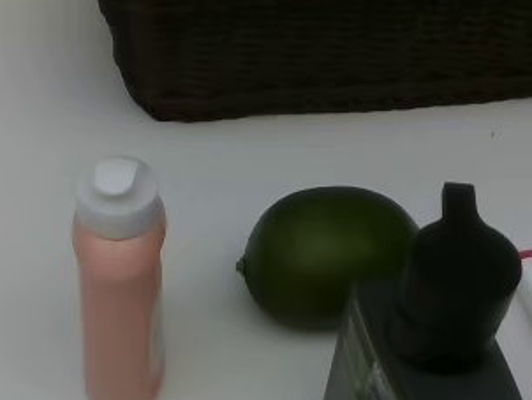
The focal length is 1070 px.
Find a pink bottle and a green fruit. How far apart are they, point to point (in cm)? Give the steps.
Pink bottle: pixel (120, 214), depth ≈ 35.0 cm
Green fruit: pixel (332, 237), depth ≈ 43.1 cm
Gap across the image ≈ 8.2 cm
Depth gap = 43.1 − 35.0 = 8.1 cm
Distance = √(gap across the image² + depth gap²) = √(8.2² + 8.1²) = 11.5 cm
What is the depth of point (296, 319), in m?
0.453
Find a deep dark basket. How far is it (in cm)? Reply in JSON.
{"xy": [233, 23], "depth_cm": 48.3}
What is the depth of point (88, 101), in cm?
55.4
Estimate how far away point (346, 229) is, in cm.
43.1
